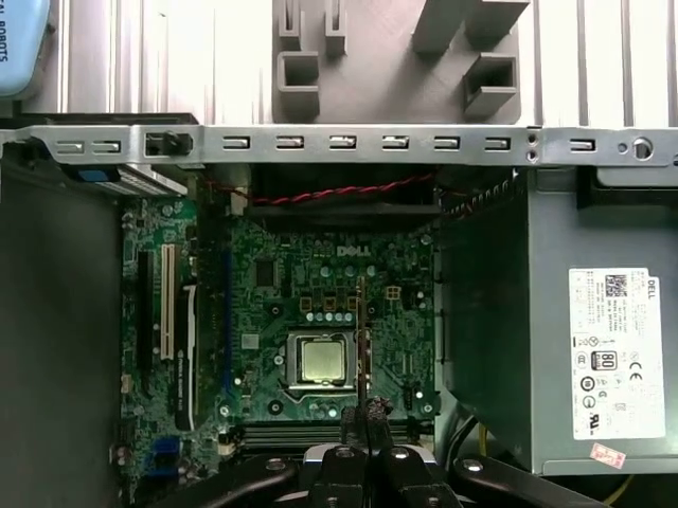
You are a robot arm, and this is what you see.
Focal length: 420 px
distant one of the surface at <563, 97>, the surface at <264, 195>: surface at <563, 97>
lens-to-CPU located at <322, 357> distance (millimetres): 322
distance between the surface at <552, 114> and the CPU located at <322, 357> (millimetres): 279
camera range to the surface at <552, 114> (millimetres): 354
